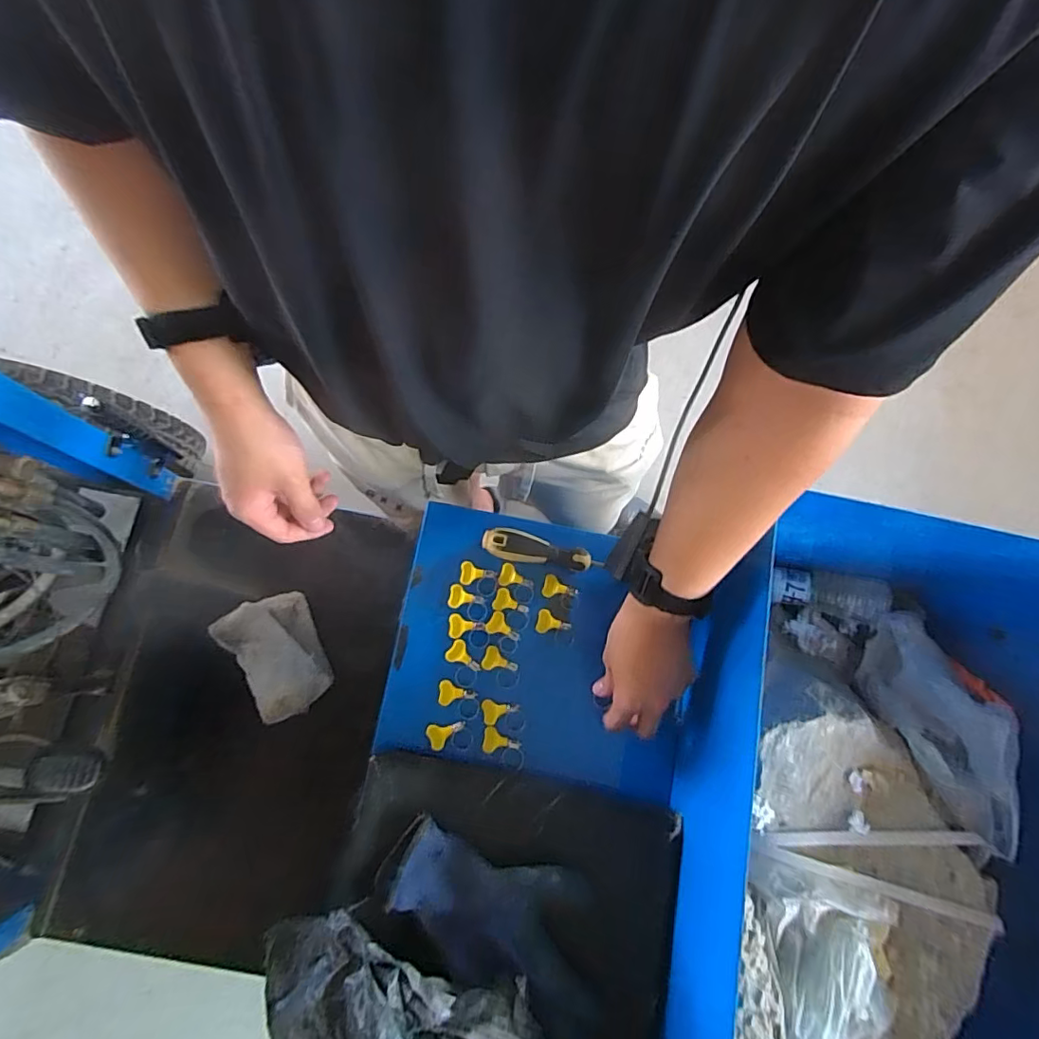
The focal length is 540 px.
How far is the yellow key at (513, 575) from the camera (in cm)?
57.7
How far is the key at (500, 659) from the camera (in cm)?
55.8
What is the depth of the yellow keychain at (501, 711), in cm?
54.8
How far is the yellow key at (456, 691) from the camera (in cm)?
55.0
